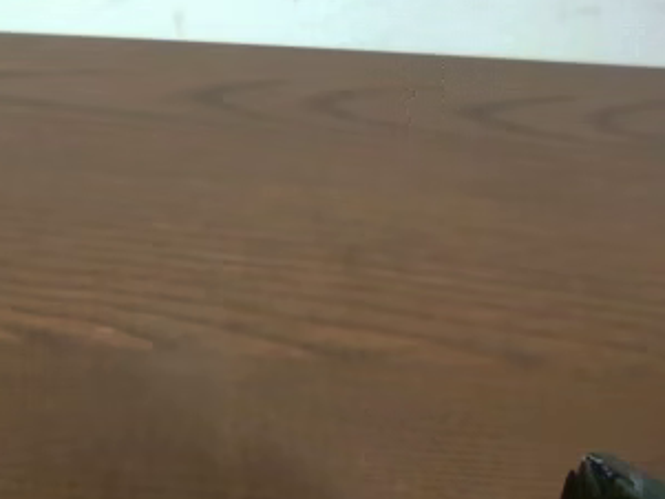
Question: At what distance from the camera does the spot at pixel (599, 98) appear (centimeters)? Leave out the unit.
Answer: 58.2

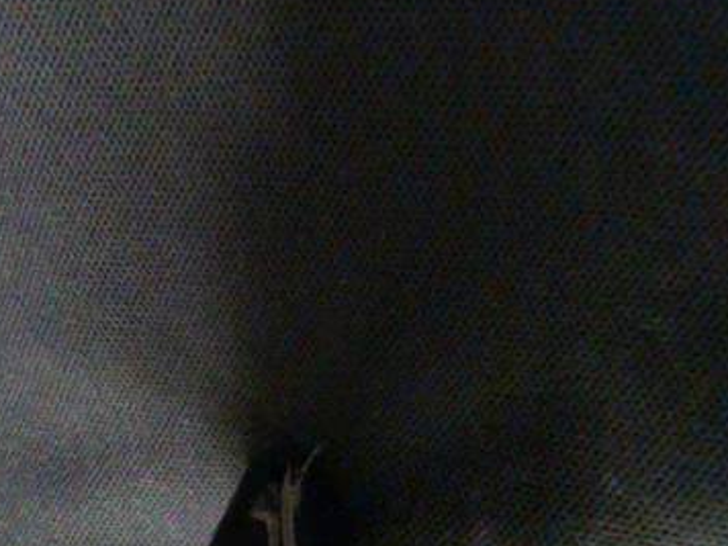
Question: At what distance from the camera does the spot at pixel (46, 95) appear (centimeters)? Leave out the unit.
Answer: 7.8

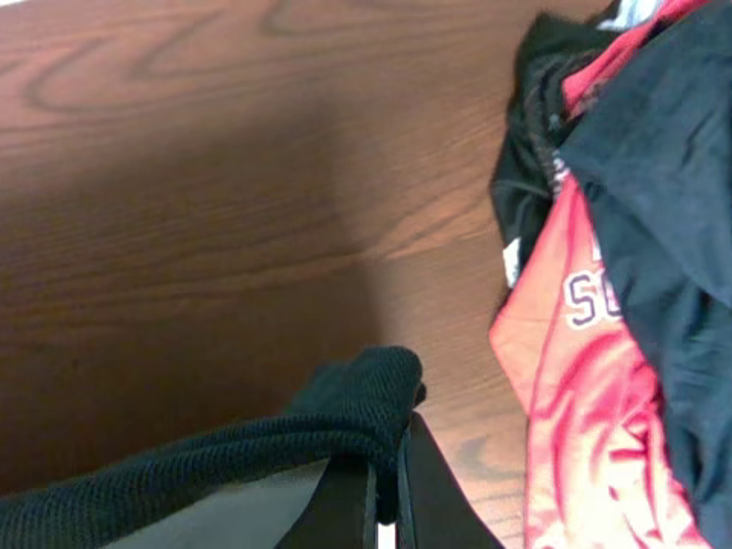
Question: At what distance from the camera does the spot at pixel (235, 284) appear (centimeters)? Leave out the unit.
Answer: 47.0

